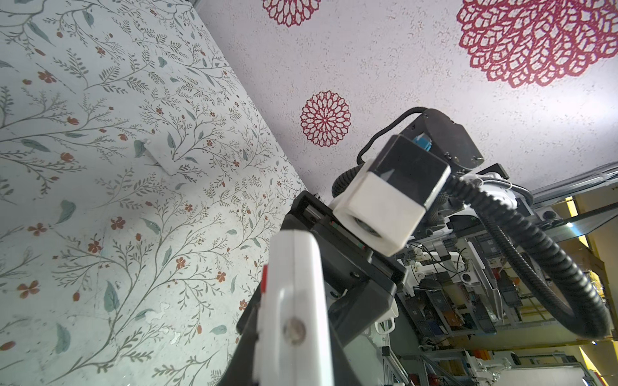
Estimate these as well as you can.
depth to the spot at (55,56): 30 cm.
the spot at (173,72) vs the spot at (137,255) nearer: The spot at (137,255).
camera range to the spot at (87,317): 23 cm.
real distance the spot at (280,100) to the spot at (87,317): 70 cm.
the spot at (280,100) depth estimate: 75 cm.
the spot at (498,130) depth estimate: 61 cm.
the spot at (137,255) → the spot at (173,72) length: 38 cm.
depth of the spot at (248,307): 14 cm.
